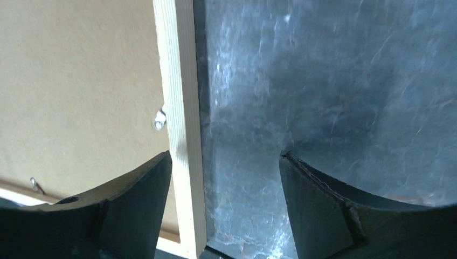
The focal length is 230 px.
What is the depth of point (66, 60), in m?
0.190
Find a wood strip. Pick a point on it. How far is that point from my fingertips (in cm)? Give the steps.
Where the fingertips would meet: at (224, 156), depth: about 15.0 cm
Wood strip: at (173, 11), depth: about 12.8 cm
Forward = object depth - fingertip depth = 12.8 - 15.0 = -2.2 cm
Right of the fingertips: about -2.8 cm
Down from the fingertips: about -8.3 cm
Distance = sqrt(forward^2 + right^2 + down^2) = sqrt((-2.2)^2 + (-2.8)^2 + (-8.3)^2) = 9.0 cm
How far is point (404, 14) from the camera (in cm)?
10.7
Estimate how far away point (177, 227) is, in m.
0.206
